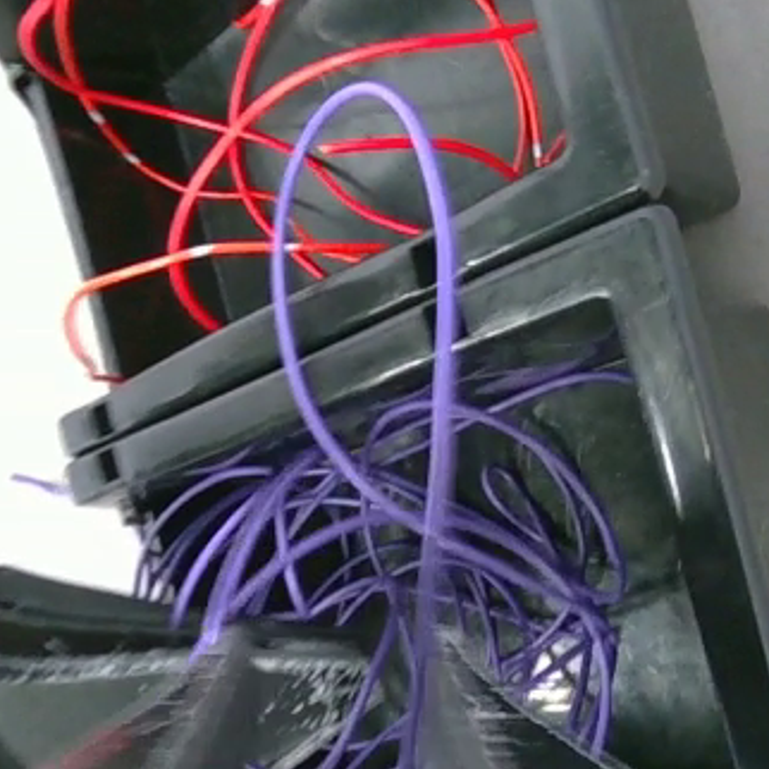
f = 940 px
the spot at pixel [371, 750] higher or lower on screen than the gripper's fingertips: lower
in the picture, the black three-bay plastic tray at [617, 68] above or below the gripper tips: above
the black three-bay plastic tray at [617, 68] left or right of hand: right
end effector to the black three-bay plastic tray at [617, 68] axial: 4.0cm
